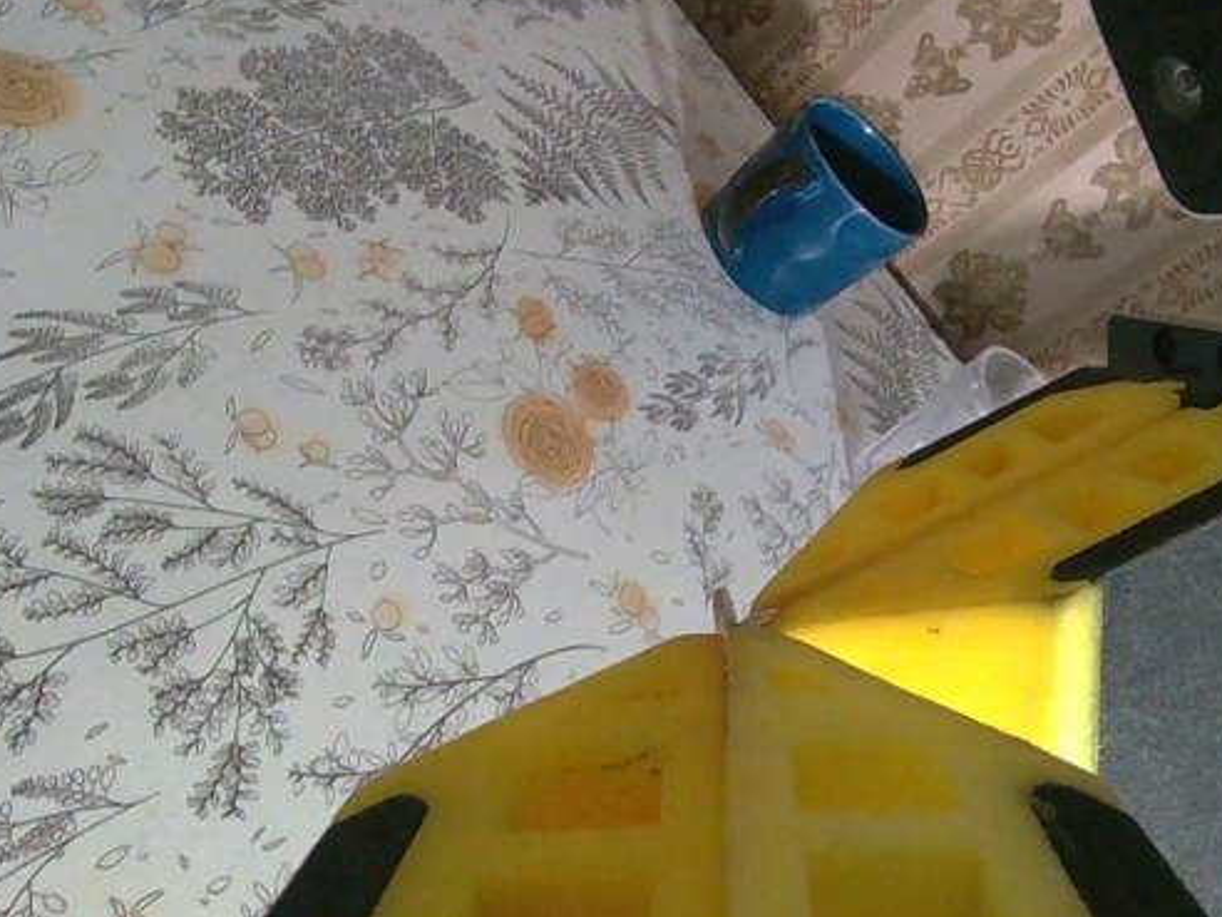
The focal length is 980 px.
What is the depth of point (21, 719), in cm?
21.5
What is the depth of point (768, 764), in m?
0.067
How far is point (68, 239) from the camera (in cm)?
28.5
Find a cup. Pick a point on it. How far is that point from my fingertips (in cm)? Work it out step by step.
Where the fingertips would meet: at (714, 689), depth: about 9.3 cm
Cup: at (813, 207), depth: about 46.4 cm
Ahead = object depth - fingertip depth = 46.4 - 9.3 = 37.1 cm
Right of the fingertips: about 5.5 cm
Down from the fingertips: about -9.2 cm
Distance = sqrt(ahead^2 + right^2 + down^2) = sqrt(37.1^2 + 5.5^2 + (-9.2)^2) = 38.6 cm
